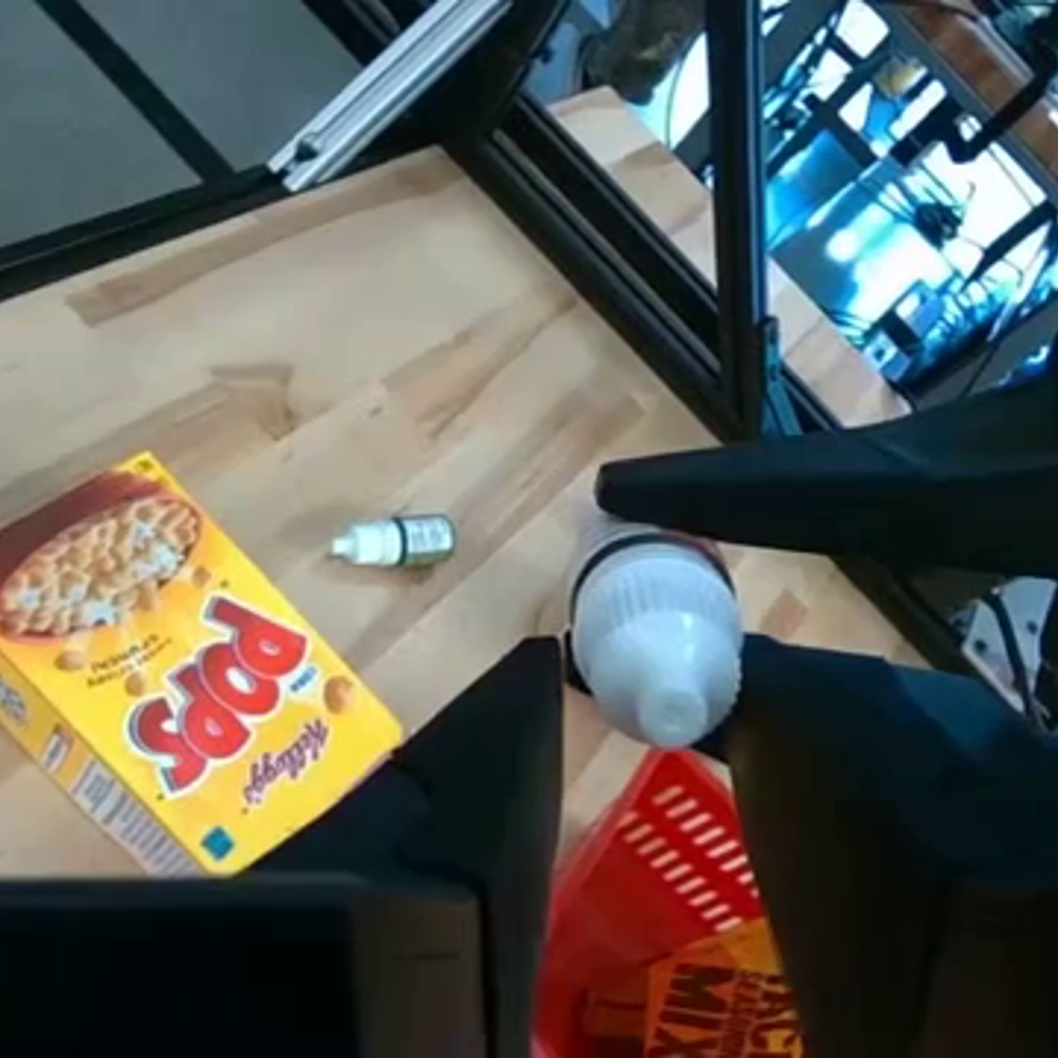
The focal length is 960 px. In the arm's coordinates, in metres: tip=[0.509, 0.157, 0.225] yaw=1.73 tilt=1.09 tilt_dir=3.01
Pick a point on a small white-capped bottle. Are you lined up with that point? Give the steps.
Small white-capped bottle: pixel (656, 633)
Where the gripper would land if it went straight down: (221, 1016)
Error right in the image ≈ -0.012 m, ignoring height (the point only appears right of the landing spot because of the viewpoint)
Error up in the image ≈ -0.005 m, ignoring height (the point only appears above the landing spot because of the viewpoint)
Image right, in the arm's axes = (cos(yaw), sin(yaw)) = (cos(1.73), sin(1.73)) = (-0.159, 0.987)
Image up, in the arm's axes = (-sin(yaw), cos(yaw)) = (-0.987, -0.159)
Move = error right × image right + error up × image up = -0.012 × (-0.159, 0.987) + (-0.005) × (-0.987, -0.159) = (0.007, -0.011) m
Goal = tip + move = (0.509, 0.157) + (0.007, -0.011) = (0.516, 0.146) m
Length of the move = √(0.007² + (-0.011)²) = 0.013 m
Lined up (within 0.02 m)? 0.013 < 0.02, so yes
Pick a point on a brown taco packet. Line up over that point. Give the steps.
Brown taco packet: pixel (671, 1015)
Where the gripper would land if it went straight down: (221, 1016)
Error right in the image ≈ 0.129 m
Error up in the image ≈ 0.006 m
Image right, in the arm's axes = (cos(yaw), sin(yaw)) = (cos(1.73), sin(1.73)) = (-0.159, 0.987)
Image up, in the arm's axes = (-sin(yaw), cos(yaw)) = (-0.987, -0.159)
Move = error right × image right + error up × image up = 0.129 × (-0.159, 0.987) + 0.006 × (-0.987, -0.159) = (-0.026, 0.126) m
Goal = tip + move = (0.509, 0.157) + (-0.026, 0.126) = (0.483, 0.283) m
Length of the move = √((-0.026)² + 0.126²) = 0.129 m
Lined up before moving (within 0.02 m)? 0.129 ≥ 0.02, so no
